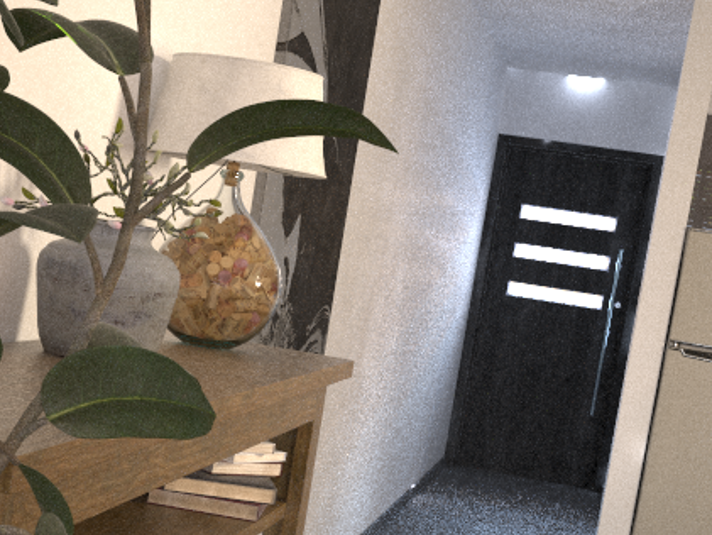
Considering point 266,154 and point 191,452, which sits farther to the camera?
point 266,154

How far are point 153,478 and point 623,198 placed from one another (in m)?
8.47

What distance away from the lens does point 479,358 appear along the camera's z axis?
34.3 ft

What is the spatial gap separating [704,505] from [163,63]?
4.25 m

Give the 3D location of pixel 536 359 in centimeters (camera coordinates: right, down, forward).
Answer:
(123, 64, 1038)

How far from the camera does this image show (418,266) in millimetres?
7564

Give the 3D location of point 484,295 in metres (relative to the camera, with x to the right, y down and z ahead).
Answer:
(0.88, 0.20, 10.41)

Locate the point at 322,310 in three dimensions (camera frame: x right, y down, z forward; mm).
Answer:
(-117, 149, 5149)

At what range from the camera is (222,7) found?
140 inches

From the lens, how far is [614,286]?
33.5 feet

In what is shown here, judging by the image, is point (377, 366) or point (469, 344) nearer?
point (377, 366)

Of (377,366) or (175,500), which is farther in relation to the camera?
(377,366)

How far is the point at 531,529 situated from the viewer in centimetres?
836

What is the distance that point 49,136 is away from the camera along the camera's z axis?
1331 millimetres

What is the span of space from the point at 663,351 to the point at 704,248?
25.7 inches

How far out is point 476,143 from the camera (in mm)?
9138

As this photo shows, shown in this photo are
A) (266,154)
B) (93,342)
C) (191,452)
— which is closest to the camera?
(93,342)

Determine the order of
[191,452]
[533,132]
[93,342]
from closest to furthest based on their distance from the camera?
[93,342], [191,452], [533,132]

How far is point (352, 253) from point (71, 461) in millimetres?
4101

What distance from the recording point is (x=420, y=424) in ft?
28.7

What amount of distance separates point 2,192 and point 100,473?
75 cm

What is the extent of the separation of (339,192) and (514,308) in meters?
5.45

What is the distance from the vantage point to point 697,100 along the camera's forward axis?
6.78 metres
